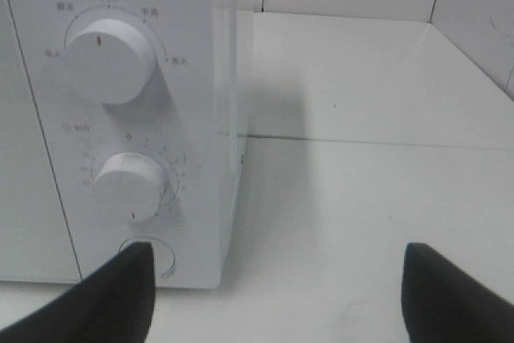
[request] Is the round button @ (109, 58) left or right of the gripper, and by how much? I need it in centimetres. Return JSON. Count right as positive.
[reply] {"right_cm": -7.5}
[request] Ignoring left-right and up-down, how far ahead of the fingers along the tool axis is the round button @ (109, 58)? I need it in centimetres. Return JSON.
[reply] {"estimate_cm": 10.2}
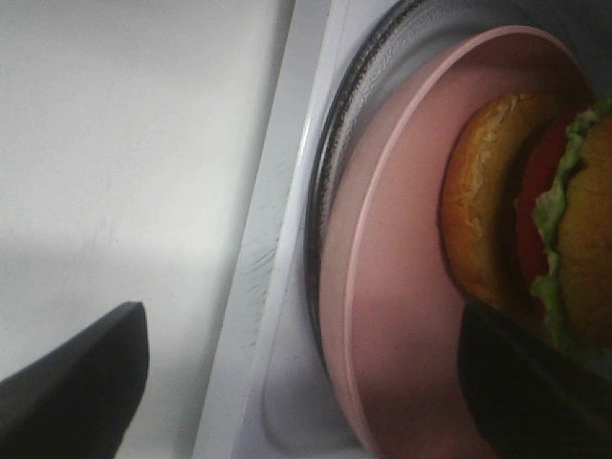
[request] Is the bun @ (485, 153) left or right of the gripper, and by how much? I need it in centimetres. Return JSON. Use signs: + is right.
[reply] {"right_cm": 7.8}
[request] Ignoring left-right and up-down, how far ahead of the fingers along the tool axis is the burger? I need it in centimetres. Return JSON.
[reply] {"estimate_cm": 6.9}
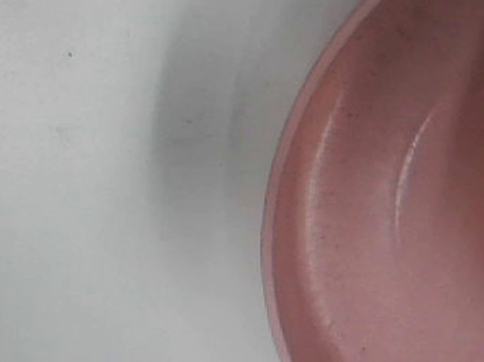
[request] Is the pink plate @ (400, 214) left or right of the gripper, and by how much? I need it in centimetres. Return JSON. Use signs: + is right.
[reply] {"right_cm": 5.2}
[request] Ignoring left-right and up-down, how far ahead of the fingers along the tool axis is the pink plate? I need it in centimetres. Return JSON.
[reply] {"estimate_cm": 8.9}
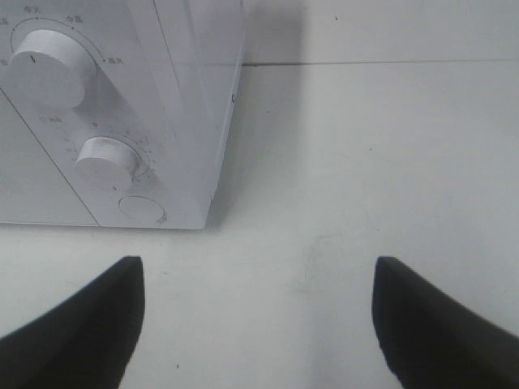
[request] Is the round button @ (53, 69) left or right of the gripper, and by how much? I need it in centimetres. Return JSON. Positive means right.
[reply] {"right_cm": -9.8}
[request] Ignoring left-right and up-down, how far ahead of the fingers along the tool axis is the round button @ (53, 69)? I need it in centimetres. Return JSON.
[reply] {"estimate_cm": 10.5}
